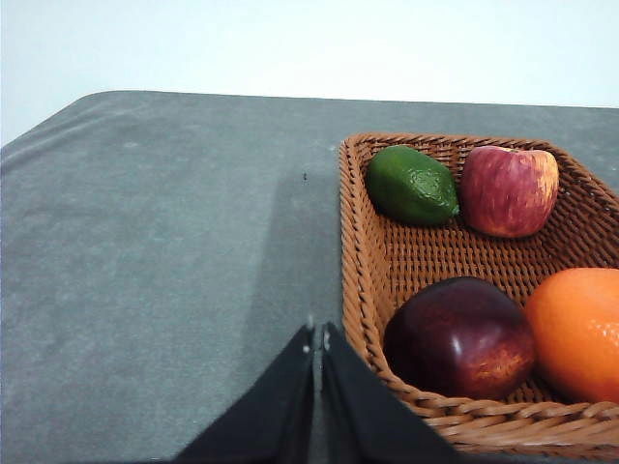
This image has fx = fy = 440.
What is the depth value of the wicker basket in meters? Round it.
0.23 meters, roughly.
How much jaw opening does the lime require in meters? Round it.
I'd say 0.06 meters.
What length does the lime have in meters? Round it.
Approximately 0.08 meters.
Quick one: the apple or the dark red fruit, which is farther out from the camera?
The apple.
